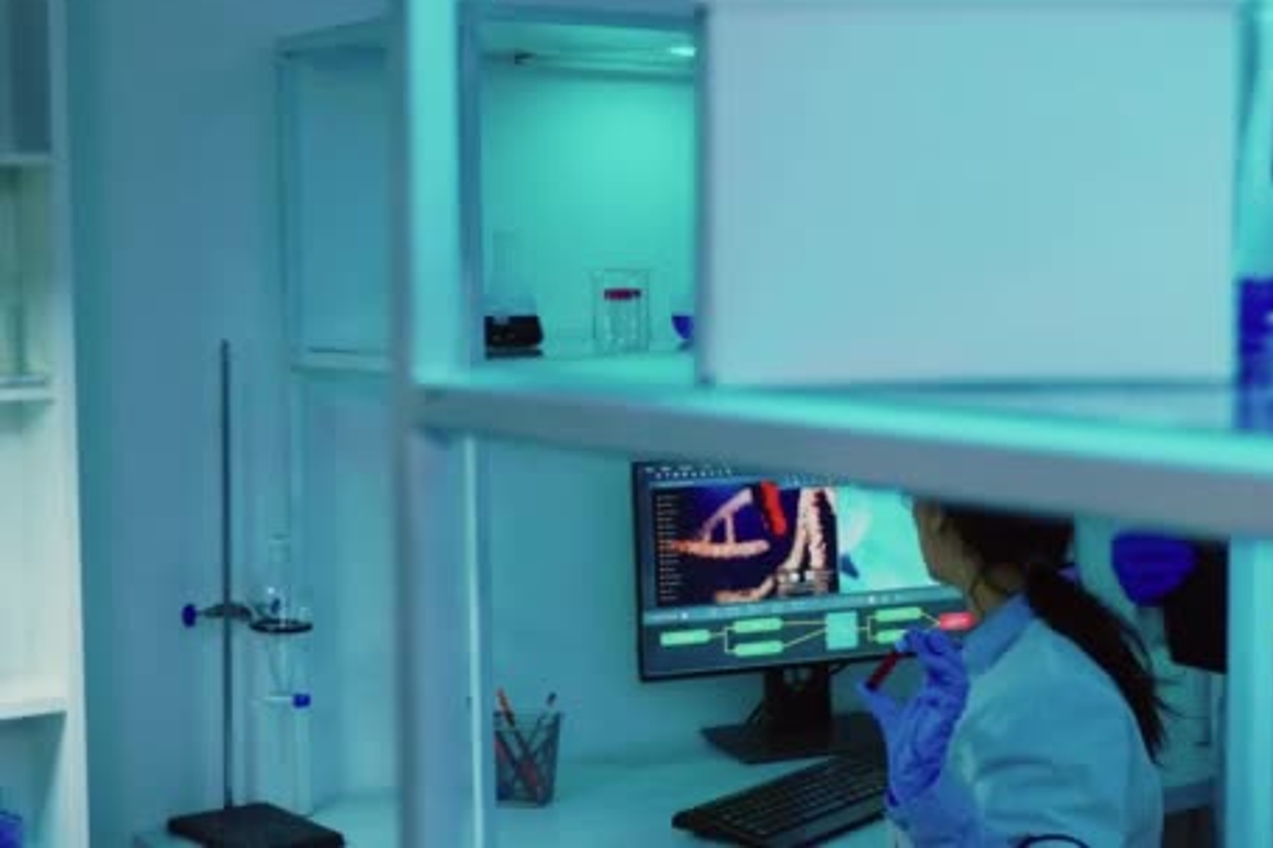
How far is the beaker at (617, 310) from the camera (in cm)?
328.0
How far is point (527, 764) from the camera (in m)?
3.027
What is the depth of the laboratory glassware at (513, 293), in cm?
303.3
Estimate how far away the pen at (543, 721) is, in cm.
303.7
